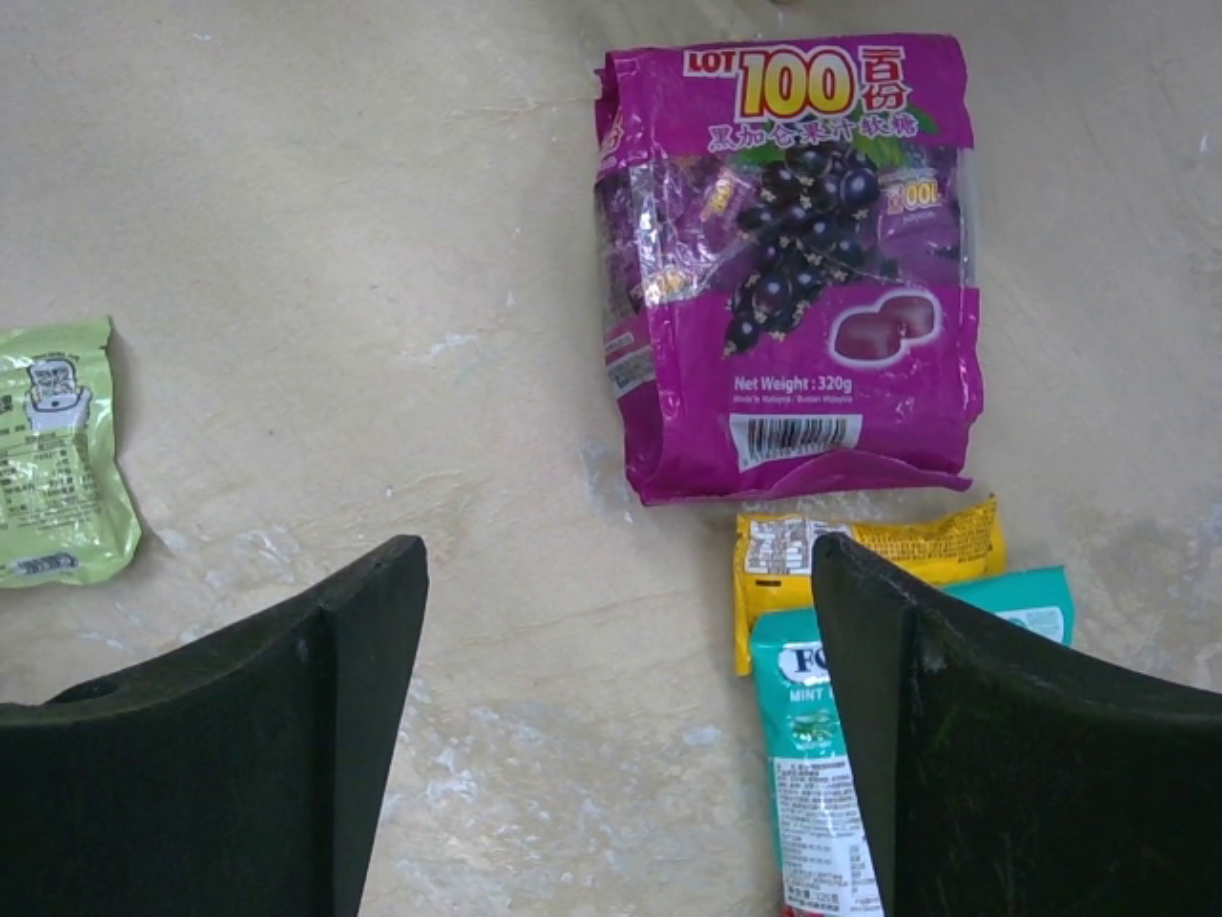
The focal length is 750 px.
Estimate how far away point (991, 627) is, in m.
0.10
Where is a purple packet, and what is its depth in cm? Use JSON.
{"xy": [791, 342], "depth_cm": 26.2}
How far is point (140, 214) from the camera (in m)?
0.28
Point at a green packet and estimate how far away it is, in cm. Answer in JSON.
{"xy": [69, 526], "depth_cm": 26.7}
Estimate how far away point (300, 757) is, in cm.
9.2
